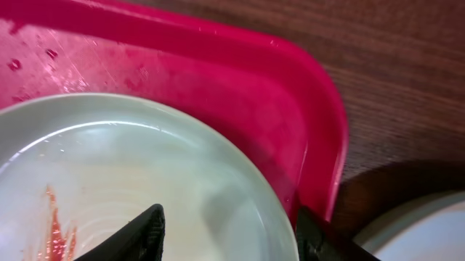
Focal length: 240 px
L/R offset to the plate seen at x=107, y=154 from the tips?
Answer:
63 mm to the left
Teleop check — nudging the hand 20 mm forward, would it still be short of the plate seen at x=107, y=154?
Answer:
Yes
